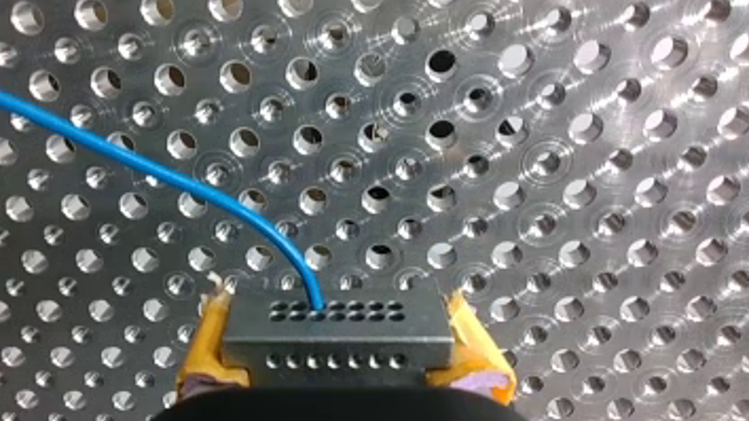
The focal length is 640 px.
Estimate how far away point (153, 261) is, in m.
0.221
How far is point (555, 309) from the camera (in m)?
0.209
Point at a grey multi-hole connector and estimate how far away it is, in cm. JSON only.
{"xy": [369, 343], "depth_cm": 11.2}
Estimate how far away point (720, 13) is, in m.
0.167
